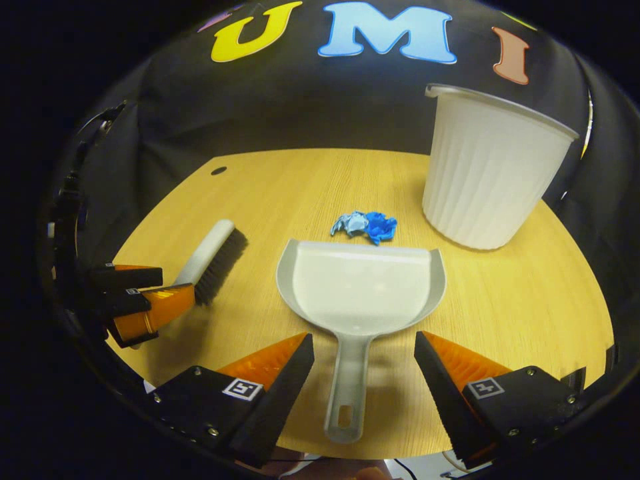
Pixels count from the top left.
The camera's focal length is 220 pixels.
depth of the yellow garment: Not visible.
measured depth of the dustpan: 24.4 cm.
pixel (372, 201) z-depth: 38.3 cm.
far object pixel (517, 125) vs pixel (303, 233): Pixel (303, 233).
